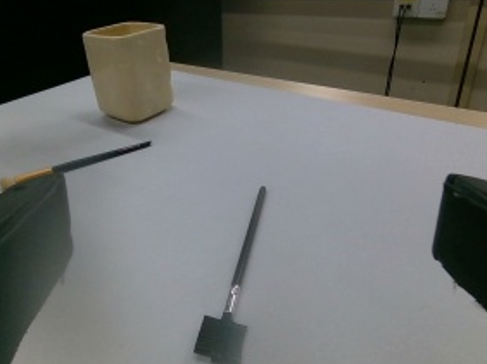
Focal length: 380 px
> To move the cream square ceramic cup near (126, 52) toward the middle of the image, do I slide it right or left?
right
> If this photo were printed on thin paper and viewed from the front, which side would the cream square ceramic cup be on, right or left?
left
